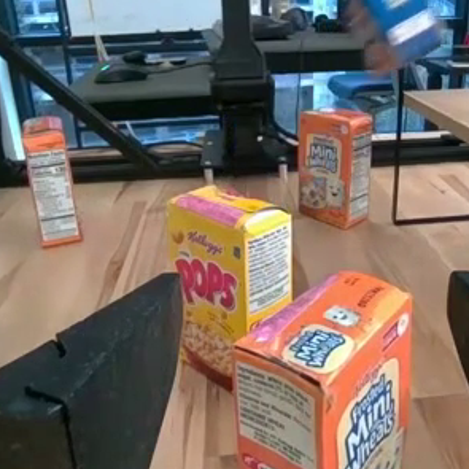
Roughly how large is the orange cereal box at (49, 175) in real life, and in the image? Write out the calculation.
Real size ≈ 13.4 cm
Opposite edges: (40, 118), (61, 244)
Apparent size = √((61 - 40)² + (244 - 118)²) = 128 px
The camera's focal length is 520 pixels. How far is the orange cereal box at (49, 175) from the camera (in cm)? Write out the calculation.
Distance from the camera = focal length × real size / apparent size = 520 × 13.4 / 128 = 54.4 cm
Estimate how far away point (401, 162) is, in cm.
77.9
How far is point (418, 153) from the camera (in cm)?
79.3
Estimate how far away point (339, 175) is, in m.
0.557
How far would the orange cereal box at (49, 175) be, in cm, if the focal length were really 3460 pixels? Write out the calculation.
Distance from the camera = focal length × real size / apparent size = 3460 × 13.4 / 128 = 362.2 cm
